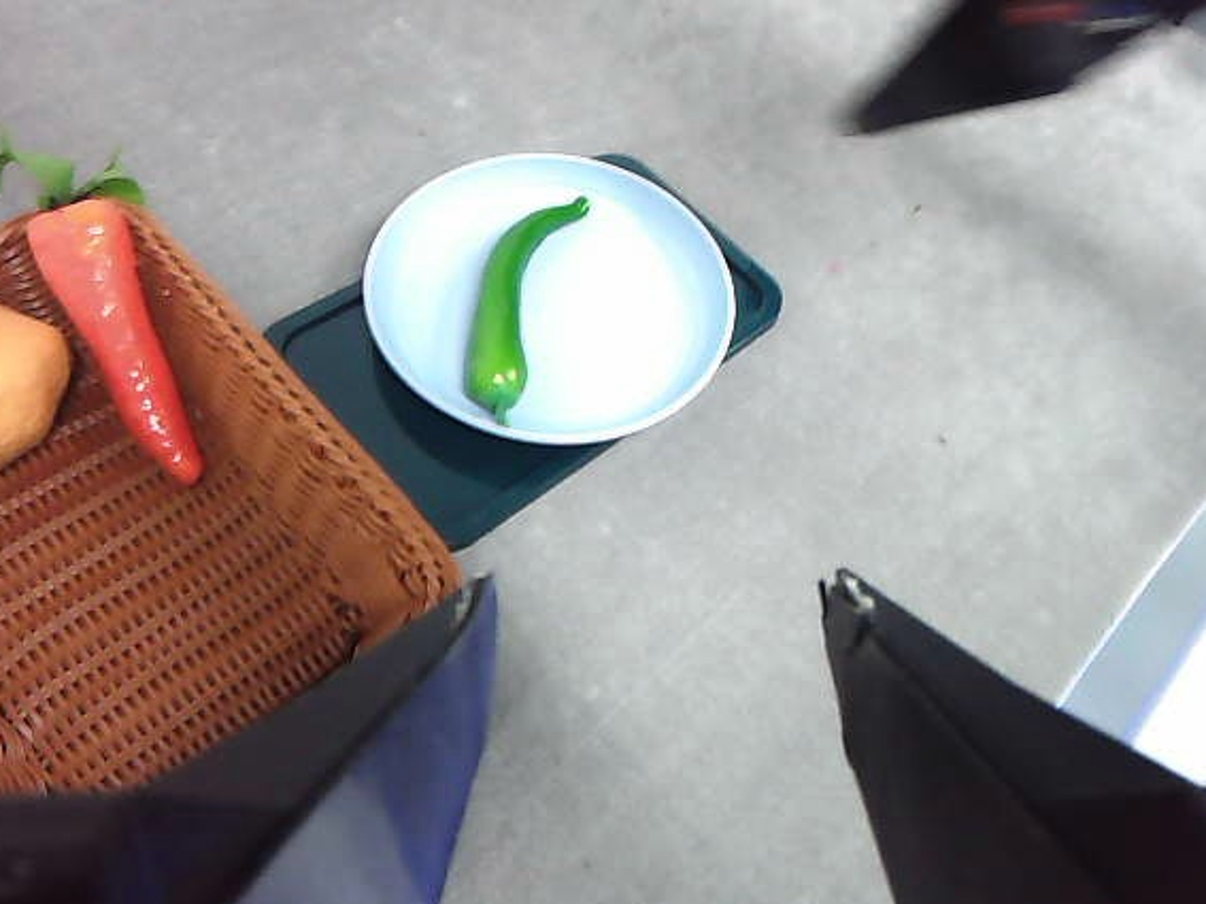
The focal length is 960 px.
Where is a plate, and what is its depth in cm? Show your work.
Position in the image: (628, 292)
Edges: (364, 298), (732, 298)
Size in the image = 732 - 364 = 368 px
Real size: about 20.4 cm
Depth = focal length * real size / size in the image = 960 * 20.4 / 368 = 53.2 cm
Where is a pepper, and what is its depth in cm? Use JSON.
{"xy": [494, 371], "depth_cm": 49.3}
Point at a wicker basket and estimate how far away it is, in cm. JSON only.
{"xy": [149, 611], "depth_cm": 42.0}
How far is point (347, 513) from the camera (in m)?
0.420
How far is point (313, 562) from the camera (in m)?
0.441
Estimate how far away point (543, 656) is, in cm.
44.5
